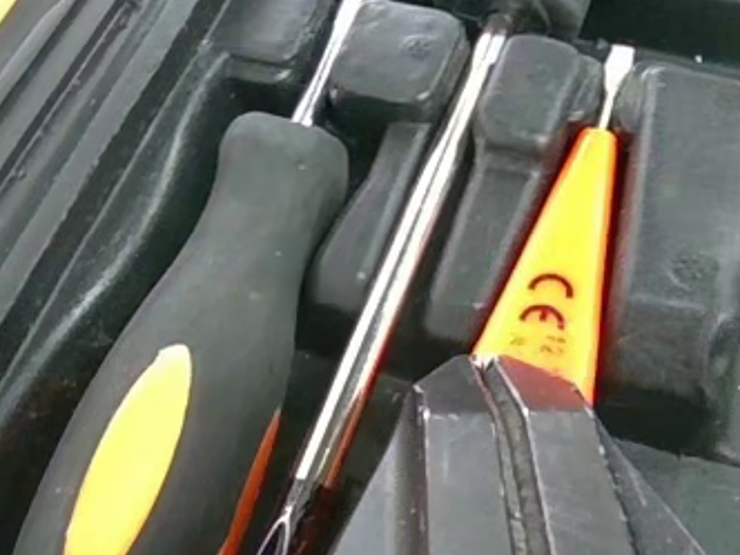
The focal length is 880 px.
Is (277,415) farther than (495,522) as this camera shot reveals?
Yes

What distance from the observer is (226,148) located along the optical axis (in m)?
0.12

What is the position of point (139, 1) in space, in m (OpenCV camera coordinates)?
(-0.031, -0.038, 0.124)

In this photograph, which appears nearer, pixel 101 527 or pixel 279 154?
pixel 101 527

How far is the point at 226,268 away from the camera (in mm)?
107

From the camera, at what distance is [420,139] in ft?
0.41

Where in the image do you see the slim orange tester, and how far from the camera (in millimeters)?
(558, 255), 110 millimeters

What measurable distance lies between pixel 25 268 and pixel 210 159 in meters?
0.03

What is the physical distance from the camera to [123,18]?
0.12 metres

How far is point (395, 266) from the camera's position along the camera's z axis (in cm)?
11.4

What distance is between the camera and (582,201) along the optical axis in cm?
11.4

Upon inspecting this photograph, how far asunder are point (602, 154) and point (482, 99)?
0.02 metres

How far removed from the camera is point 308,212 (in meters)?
0.12

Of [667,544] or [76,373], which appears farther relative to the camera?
[76,373]

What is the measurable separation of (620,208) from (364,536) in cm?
5.7

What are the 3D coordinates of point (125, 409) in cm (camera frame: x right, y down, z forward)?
(-2.6, 1.4, 9.5)

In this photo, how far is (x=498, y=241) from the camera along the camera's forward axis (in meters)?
0.12

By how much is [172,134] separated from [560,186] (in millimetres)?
51
